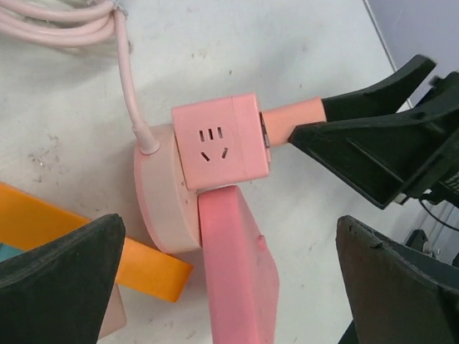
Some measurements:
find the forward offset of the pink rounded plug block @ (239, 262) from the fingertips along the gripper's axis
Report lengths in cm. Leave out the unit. 2.3
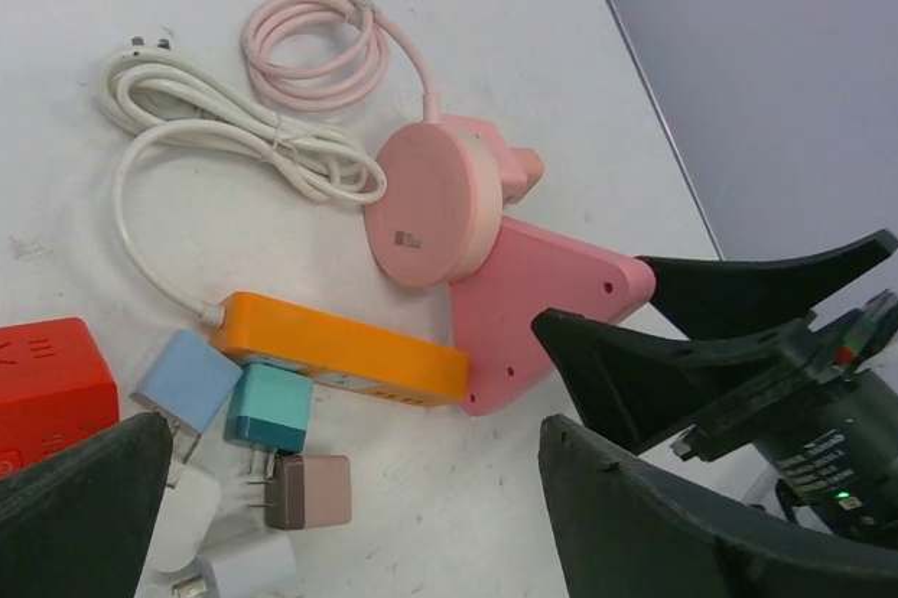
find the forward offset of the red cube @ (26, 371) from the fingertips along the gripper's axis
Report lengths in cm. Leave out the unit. 7.1
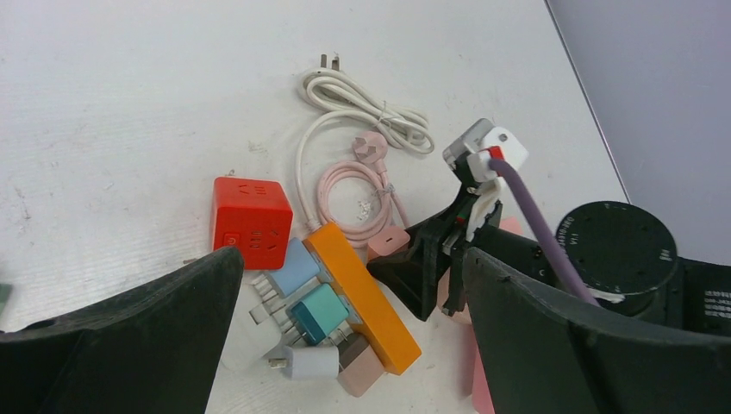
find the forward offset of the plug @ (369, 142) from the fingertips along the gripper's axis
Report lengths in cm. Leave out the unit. 24.7
